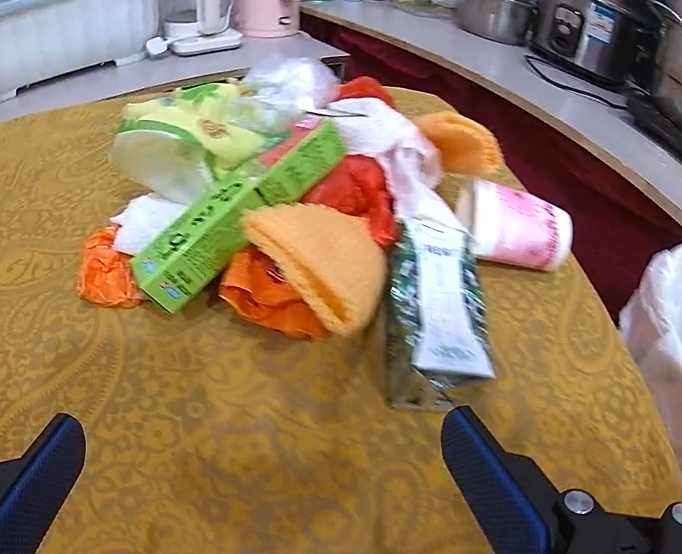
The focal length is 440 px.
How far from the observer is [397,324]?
0.795 feet

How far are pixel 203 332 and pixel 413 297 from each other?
129mm

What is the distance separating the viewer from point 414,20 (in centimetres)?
85.3

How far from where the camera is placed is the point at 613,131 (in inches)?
21.70

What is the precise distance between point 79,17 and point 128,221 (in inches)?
21.99

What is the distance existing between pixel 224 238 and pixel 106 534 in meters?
0.17

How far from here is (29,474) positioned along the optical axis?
6.8 cm

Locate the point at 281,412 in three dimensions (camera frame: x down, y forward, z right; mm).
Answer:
(74, 230, -31)

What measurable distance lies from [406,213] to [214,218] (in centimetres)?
12.7

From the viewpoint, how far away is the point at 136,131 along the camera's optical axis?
242 mm

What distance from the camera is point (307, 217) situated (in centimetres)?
19.9

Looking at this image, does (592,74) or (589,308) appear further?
(592,74)

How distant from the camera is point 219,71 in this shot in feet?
2.17

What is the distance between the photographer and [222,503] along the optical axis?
188 mm

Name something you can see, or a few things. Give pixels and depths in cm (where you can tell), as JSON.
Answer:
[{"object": "green carton", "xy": [436, 314], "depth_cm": 24.5}, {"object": "dish box", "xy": [52, 1], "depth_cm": 48.5}, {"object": "gold patterned cloth", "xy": [187, 463], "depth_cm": 20.0}, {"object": "pink paper cup", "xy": [518, 232], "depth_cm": 30.3}, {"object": "green box", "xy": [237, 211]}, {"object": "orange foam net", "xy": [319, 264]}]

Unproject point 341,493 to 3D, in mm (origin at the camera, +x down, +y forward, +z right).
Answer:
(108, 201, 4)

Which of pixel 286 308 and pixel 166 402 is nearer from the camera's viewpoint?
pixel 166 402

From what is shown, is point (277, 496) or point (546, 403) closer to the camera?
point (277, 496)
